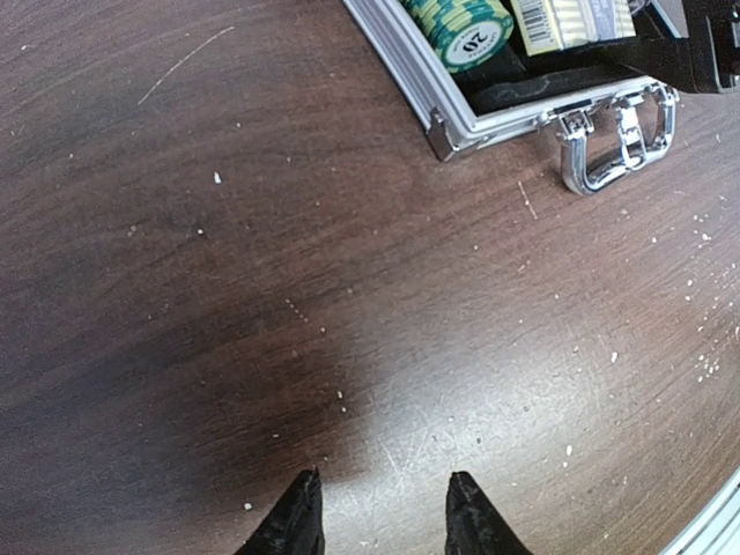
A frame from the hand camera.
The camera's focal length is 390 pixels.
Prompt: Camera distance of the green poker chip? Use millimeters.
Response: The green poker chip sits about 127 millimetres away.

